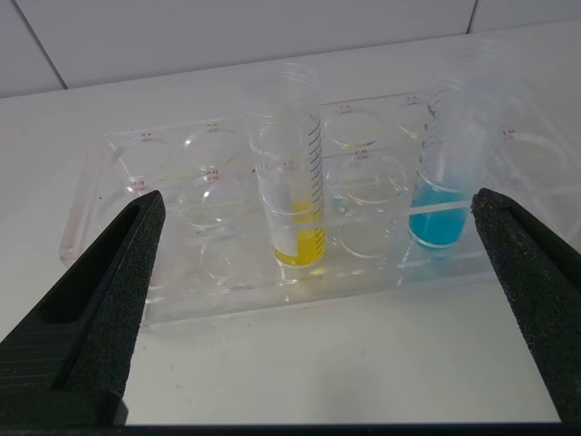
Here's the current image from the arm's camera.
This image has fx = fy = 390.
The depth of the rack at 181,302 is 233 mm.
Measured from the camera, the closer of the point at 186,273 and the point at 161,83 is the point at 186,273.
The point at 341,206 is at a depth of 266 mm.
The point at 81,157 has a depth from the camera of 317 mm.
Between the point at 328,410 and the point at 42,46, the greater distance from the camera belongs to the point at 42,46.
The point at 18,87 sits 374 mm from the camera.
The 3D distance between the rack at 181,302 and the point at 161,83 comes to 234 mm.
